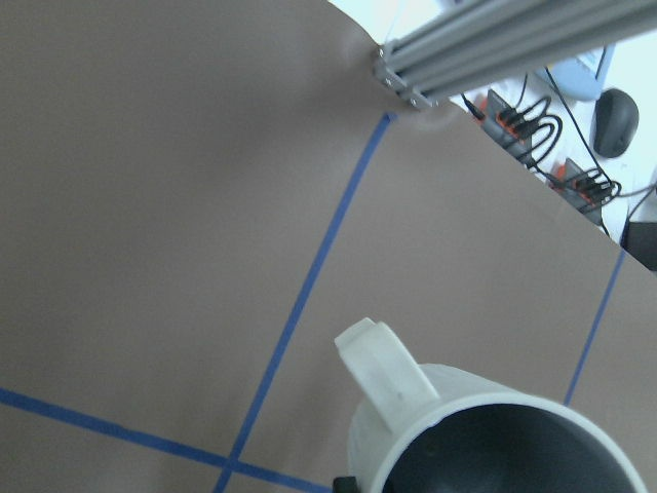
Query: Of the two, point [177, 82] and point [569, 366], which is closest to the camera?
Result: point [177, 82]
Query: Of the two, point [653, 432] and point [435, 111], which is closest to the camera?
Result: point [435, 111]
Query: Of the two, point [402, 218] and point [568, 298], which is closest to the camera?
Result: point [402, 218]
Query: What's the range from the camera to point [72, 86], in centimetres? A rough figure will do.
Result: 35
